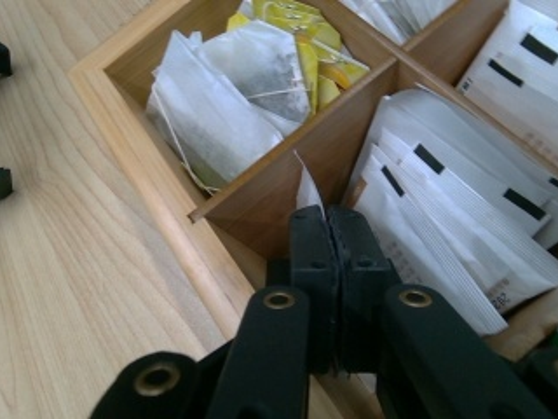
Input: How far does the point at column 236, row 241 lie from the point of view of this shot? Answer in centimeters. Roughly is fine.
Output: 11
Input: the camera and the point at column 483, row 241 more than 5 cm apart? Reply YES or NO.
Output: YES
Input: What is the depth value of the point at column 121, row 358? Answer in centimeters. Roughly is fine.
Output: 17
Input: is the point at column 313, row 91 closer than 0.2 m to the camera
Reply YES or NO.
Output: YES
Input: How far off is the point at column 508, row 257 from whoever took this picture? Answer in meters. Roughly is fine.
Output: 0.09
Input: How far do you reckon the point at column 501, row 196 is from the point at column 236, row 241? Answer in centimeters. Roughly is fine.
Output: 7
